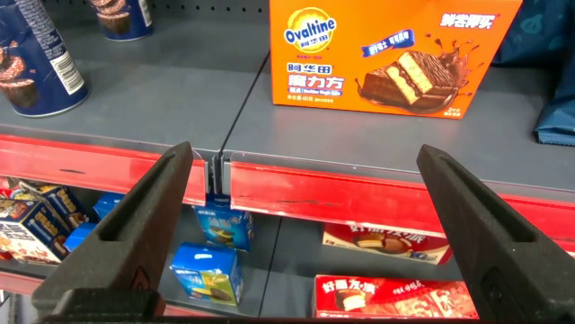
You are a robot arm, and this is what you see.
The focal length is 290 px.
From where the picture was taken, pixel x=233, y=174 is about 24.3 cm away.
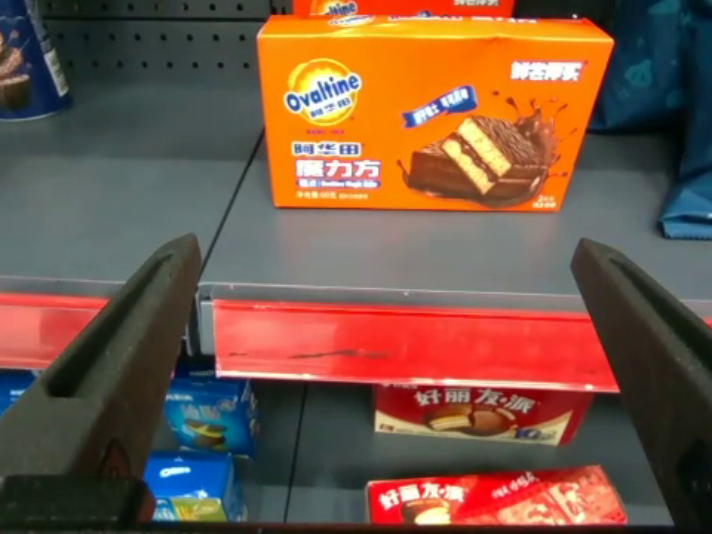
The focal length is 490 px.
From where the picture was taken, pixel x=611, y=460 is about 63.5 cm away.
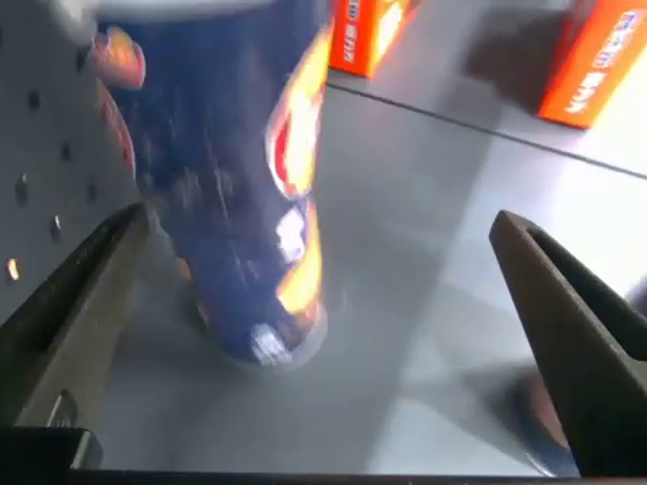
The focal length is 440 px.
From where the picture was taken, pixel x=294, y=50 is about 11.3 cm away.
